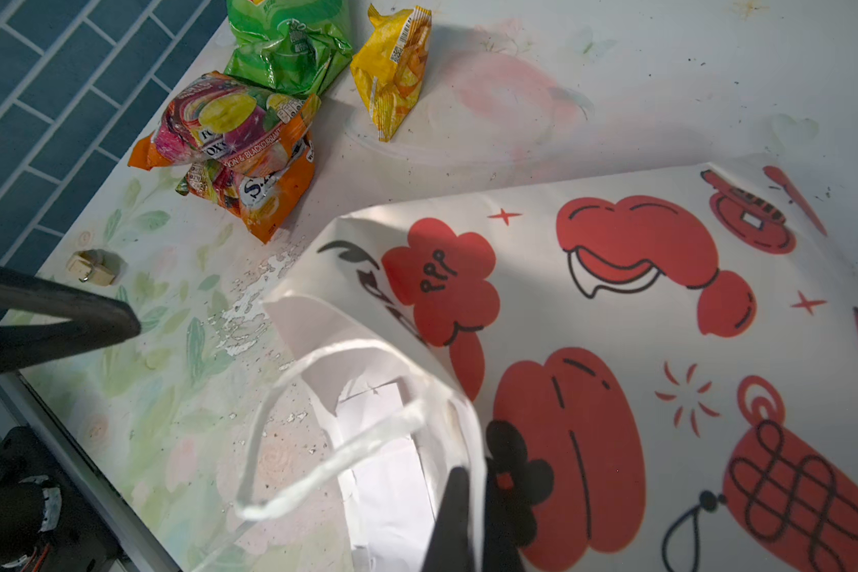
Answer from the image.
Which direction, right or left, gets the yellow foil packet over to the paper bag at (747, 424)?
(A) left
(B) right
(B) right

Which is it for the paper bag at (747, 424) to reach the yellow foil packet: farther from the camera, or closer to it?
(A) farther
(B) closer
(A) farther

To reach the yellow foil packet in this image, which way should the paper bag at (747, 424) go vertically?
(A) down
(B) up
(B) up

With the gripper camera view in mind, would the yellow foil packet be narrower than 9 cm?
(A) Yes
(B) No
(A) Yes

